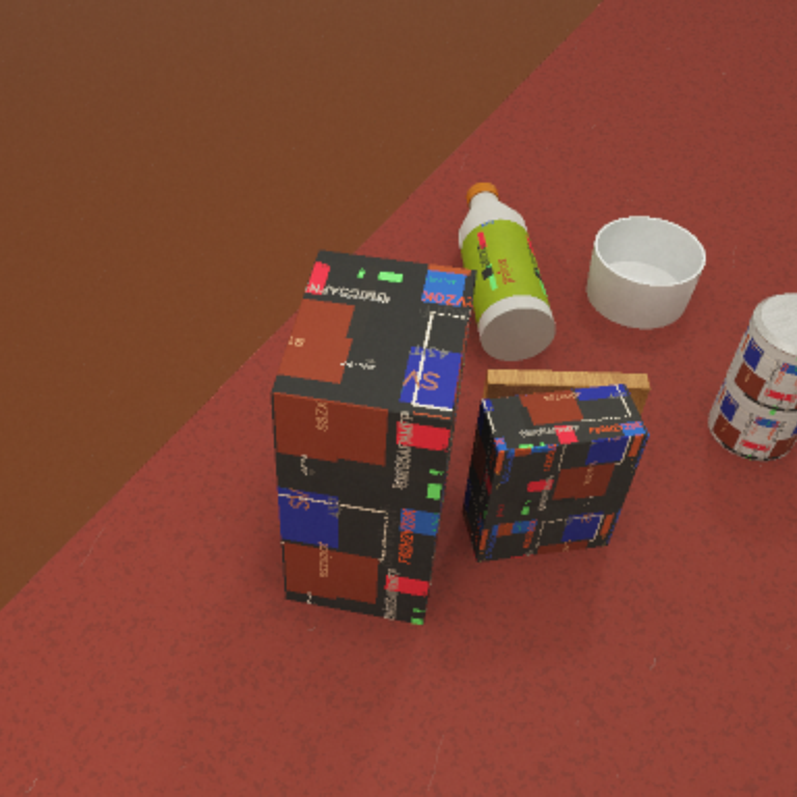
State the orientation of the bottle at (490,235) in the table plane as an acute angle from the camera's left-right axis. approximately 84°
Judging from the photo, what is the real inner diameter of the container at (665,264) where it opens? approximately 90 mm
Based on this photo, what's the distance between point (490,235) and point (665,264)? approximately 177 mm
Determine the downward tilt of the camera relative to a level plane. approximately 48°
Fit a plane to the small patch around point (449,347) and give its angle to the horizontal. approximately 0°
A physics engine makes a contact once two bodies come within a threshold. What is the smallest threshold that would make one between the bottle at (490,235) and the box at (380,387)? approximately 136 mm
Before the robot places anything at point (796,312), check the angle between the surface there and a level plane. approximately 0°
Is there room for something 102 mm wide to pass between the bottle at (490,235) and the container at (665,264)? no
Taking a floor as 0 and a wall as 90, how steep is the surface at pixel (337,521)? approximately 90°
